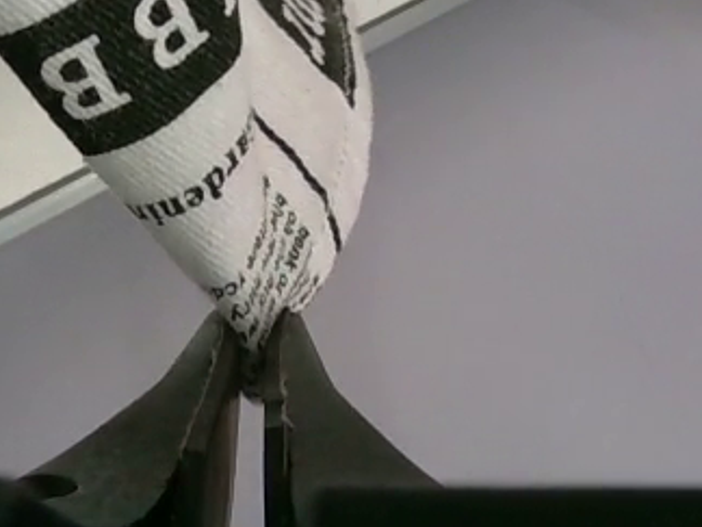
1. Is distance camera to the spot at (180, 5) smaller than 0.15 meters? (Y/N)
Y
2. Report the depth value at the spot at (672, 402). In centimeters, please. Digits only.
26.6
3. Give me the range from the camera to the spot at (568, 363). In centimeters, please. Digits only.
27.7
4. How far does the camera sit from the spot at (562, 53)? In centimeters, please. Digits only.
35.8
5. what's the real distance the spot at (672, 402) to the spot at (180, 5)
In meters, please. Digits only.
0.222
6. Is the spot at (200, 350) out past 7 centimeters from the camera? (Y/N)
Y
